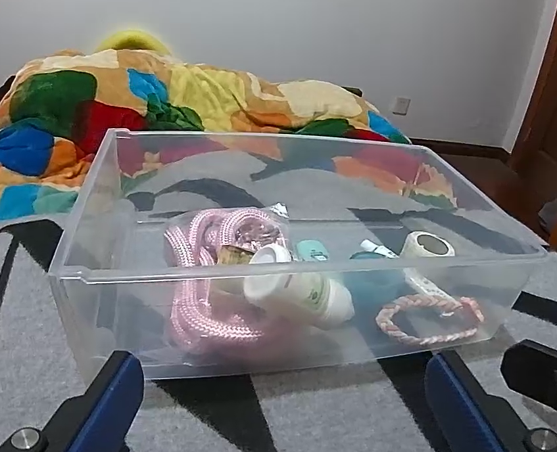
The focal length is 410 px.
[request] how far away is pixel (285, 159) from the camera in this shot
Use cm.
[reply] about 31cm
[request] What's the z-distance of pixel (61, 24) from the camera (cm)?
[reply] about 133cm
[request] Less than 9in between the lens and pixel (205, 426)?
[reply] yes
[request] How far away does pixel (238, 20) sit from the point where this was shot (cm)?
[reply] about 155cm
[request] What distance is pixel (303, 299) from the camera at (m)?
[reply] about 0.17m
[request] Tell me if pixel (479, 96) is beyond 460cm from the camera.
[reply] no
